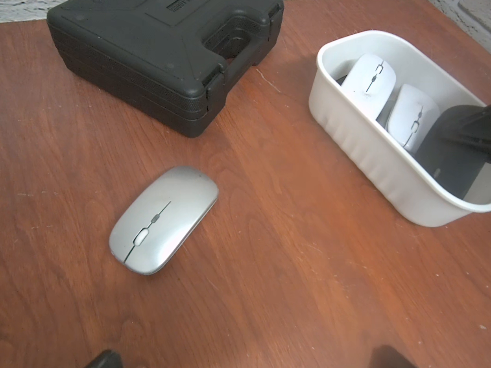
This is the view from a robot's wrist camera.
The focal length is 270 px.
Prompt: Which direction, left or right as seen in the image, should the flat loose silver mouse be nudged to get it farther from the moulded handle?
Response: Left.

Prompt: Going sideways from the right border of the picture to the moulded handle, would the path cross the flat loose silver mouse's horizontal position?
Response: No.

